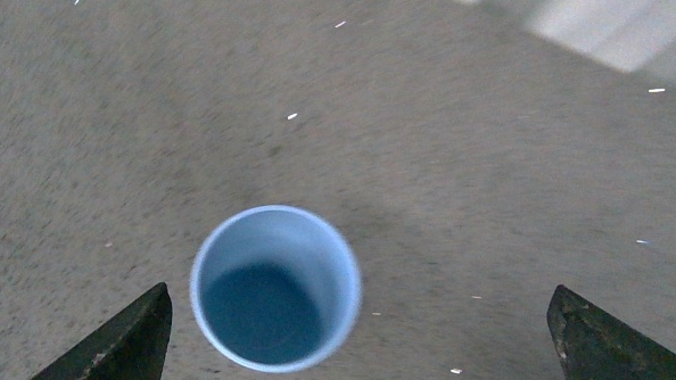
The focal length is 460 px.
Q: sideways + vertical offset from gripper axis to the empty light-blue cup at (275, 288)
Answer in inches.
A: left 1.4 in, down 5.4 in
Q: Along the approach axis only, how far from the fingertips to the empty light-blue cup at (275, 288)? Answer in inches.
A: 6.6 in
